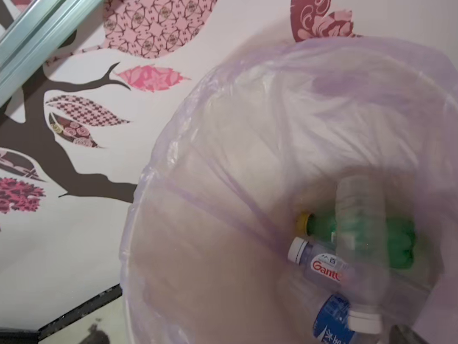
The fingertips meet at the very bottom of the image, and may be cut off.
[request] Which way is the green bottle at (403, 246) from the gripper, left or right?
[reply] Pretty sure it's right.
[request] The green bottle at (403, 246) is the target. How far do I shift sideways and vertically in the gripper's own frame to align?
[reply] Go 203 mm to the right and 149 mm down.
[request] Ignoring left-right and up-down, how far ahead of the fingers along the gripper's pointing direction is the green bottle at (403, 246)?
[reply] About 226 mm, forward only.
